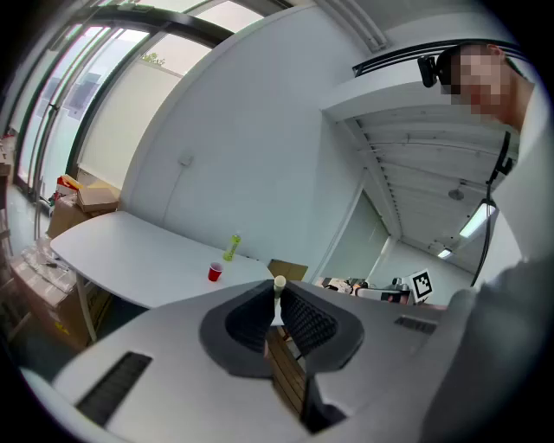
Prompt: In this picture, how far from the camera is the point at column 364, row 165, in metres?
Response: 1.771 m

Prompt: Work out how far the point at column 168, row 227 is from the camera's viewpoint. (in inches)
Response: 30.9 in

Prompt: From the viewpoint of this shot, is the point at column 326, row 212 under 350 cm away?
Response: yep

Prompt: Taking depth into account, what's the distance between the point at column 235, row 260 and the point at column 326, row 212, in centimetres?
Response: 121.6 cm

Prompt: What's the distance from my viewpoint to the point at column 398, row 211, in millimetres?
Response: 3001 mm

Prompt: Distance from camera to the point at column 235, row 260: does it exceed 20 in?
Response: yep

